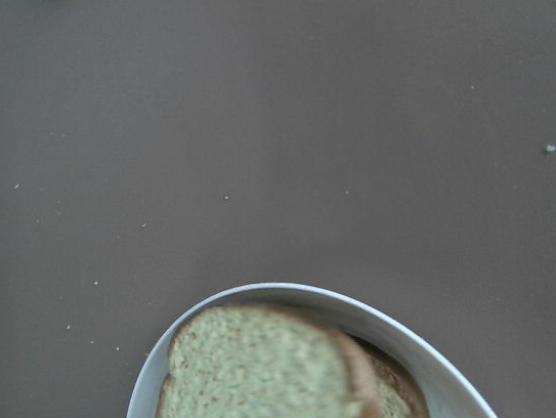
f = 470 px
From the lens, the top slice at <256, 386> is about 18.9cm away.
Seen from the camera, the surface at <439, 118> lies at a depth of 20.3cm.
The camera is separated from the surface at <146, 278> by 28.3cm.
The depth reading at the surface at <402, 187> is 21.0cm.
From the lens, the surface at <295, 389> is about 18.1cm away.
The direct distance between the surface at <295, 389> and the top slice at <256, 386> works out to 1.7cm.
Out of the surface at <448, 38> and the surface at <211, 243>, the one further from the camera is the surface at <211, 243>.
